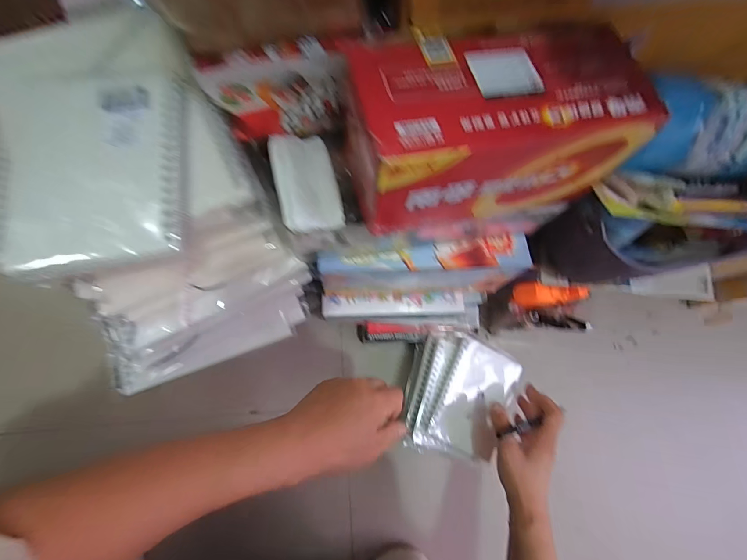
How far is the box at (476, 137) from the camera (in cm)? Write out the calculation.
Endpoints: (349, 145), (668, 112)
Physical span ≈ 22.7 cm
Span in the image = √((668 - 349)² + (145 - 112)²) = 321 px
Focal length ≈ 330 px
Distance = focal length × physical span / span in the image = 330 × 22.7 / 321 = 23.3 cm
